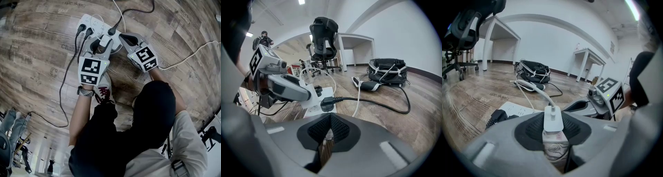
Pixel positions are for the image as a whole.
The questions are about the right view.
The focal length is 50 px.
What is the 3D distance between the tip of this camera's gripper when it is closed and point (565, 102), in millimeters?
206

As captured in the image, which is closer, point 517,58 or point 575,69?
point 517,58

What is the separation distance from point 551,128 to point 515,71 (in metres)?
0.801

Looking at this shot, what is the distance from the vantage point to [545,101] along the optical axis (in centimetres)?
26.3

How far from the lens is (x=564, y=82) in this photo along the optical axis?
0.706m

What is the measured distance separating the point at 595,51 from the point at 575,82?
1709mm

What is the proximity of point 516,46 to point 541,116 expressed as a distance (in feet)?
5.621

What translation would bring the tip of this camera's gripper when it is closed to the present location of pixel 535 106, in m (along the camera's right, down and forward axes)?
(-0.080, 0.030, 0.107)

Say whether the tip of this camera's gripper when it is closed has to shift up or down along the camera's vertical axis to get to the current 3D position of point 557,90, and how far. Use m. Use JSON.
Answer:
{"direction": "up", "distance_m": 0.028}

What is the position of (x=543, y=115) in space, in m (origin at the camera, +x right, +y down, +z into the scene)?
(-0.017, 0.052, 0.089)

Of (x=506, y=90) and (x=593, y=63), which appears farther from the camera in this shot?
(x=593, y=63)

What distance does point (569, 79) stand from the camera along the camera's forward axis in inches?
41.22

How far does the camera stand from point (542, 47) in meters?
1.180

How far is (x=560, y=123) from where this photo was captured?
81mm

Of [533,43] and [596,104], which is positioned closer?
[596,104]

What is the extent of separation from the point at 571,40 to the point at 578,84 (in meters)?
1.317

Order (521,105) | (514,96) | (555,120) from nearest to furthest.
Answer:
(555,120) < (521,105) < (514,96)

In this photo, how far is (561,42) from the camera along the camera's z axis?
1169 millimetres

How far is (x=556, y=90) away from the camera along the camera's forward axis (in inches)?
16.59

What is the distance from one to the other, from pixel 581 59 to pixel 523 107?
1896 millimetres

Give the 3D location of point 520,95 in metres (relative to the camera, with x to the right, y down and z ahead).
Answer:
(-0.168, 0.042, 0.250)

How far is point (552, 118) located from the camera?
0.278ft

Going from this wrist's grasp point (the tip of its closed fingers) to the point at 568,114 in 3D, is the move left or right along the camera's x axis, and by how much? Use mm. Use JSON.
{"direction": "right", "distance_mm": 19}

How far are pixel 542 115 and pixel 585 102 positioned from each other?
14.3 centimetres

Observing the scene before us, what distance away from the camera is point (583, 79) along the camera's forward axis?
177.1 cm

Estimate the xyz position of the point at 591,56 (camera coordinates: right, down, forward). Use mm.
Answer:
(894, -708, 950)

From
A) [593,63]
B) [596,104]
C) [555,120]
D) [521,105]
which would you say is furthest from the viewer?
[593,63]
